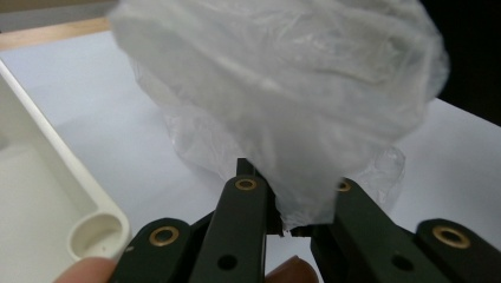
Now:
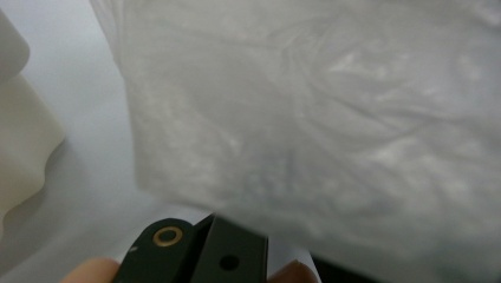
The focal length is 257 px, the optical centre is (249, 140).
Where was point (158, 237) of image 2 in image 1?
on the gripper
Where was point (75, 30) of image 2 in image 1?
[118, 179]
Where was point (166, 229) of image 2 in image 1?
on the gripper
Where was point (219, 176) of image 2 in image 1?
out of view
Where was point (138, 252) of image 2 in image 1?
on the gripper
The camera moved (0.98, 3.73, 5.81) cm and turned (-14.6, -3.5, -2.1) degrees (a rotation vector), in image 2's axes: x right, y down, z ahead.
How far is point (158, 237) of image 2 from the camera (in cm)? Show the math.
Match in image 1: it moves with the camera, so can't triangulate
Estimated depth ≈ 5.6 cm
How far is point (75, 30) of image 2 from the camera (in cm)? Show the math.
Match in image 1: (118, 179)
Lens distortion: small
Corrected for the turn = (118, 179) rotated by (14.6, 3.5, 2.1) degrees = (138, 109)
Disparity in y = 109 - 30 = 79 px
Pixels from centre = 109 - 140 = -31 px
Depth = (focal length × move down - pixels from centre × move ahead) / disparity = (257 × 3.73 - (-31) × 5.81) / 79 = (958.61 - (-180.11)) / 79 = 1138.72 / 79 = 14.4 cm
